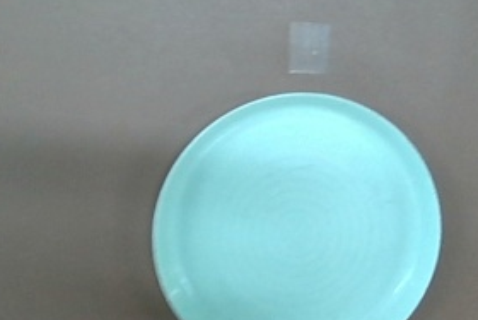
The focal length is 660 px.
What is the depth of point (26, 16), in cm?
38.3
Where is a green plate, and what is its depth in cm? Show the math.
Position in the image: (297, 219)
Edge pixels: (152, 233), (439, 233)
Size in pixels = 439 - 152 = 287 px
Real size ≈ 18.5 cm
Distance from the camera = focal length * real size / size in pixels = 660 * 18.5 / 287 = 42.5 cm
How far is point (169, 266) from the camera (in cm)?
42.6
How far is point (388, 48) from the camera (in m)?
0.409
